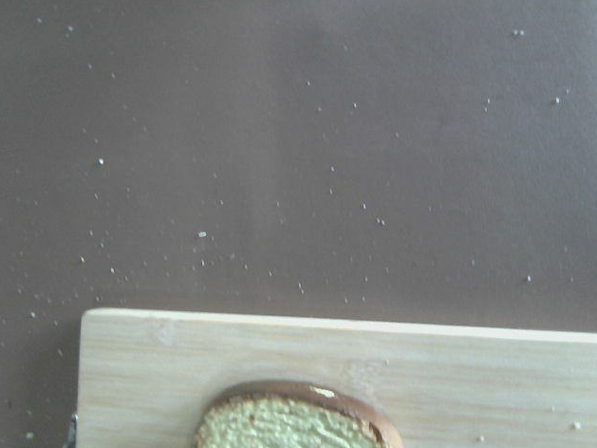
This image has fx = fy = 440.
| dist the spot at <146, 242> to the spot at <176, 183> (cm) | 4.0 |
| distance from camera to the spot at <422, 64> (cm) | 24.1 |
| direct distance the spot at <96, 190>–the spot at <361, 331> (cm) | 18.1 |
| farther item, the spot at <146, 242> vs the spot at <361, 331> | spot at <146, 242> |
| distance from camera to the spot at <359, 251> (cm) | 24.5 |
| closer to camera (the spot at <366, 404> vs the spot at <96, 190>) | spot at <366, 404> |
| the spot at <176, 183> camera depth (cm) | 26.4 |
